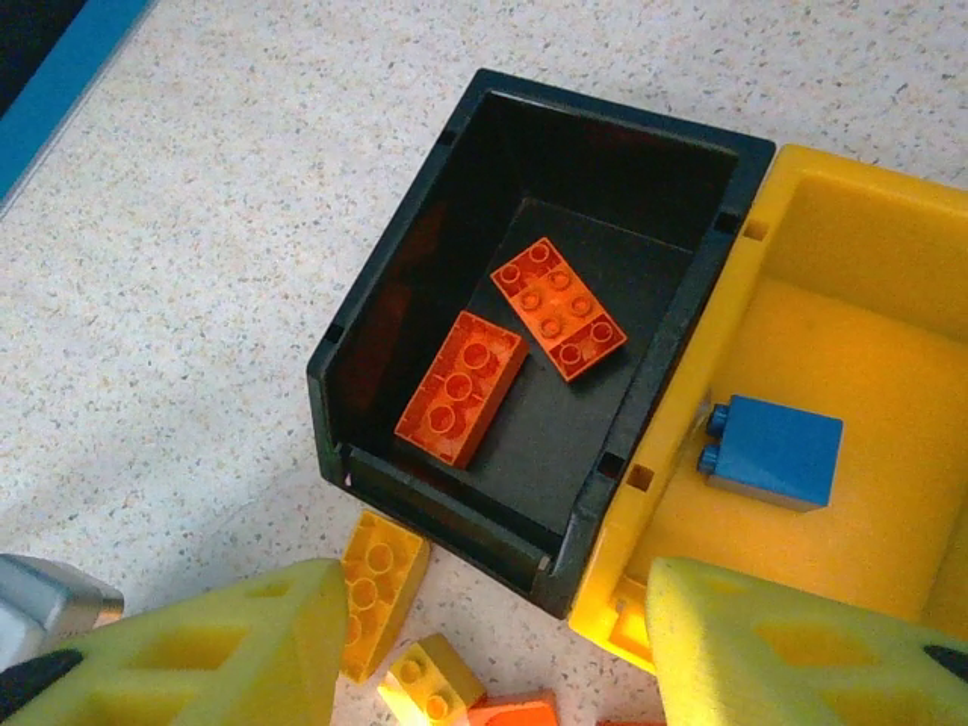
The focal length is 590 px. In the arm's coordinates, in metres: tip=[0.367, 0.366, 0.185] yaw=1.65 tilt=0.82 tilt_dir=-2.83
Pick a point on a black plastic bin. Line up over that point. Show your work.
Black plastic bin: at (365, 386)
Going straight down, the gripper lands at: (576, 582)
Gap right in the picture ≈ -0.084 m
Gap up in the picture ≈ 0.077 m
Picture right, in the arm's axes = (cos(yaw), sin(yaw)) = (cos(1.65), sin(1.65)) = (-0.079, 0.997)
Picture up, in the arm's axes = (-sin(yaw), cos(yaw)) = (-0.997, -0.079)
Move = gap right × picture right + gap up × picture up = -0.084 × (-0.079, 0.997) + 0.077 × (-0.997, -0.079) = (-0.070, -0.090) m
Target = tip + move = (0.367, 0.366) + (-0.070, -0.090) = (0.297, 0.276) m
Length of the move = √((-0.070)² + (-0.090)²) = 0.114 m
Lined up to begin with (within 0.02 m)? 0.114 ≥ 0.02, so no
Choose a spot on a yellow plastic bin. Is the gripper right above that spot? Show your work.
Yellow plastic bin: at (847, 212)
Going straight down, the gripper lands at: (576, 582)
Gap right in the picture ≈ 0.099 m
Gap up in the picture ≈ 0.117 m
Picture right, in the arm's axes = (cos(yaw), sin(yaw)) = (cos(1.65), sin(1.65)) = (-0.079, 0.997)
Picture up, in the arm's axes = (-sin(yaw), cos(yaw)) = (-0.997, -0.079)
Move = gap right × picture right + gap up × picture up = 0.099 × (-0.079, 0.997) + 0.117 × (-0.997, -0.079) = (-0.124, 0.089) m
Target = tip + move = (0.367, 0.366) + (-0.124, 0.089) = (0.243, 0.455) m
Length of the move = √((-0.124)² + 0.089²) = 0.153 m
Lined up (within 0.02 m)? 0.153 ≥ 0.02, so no
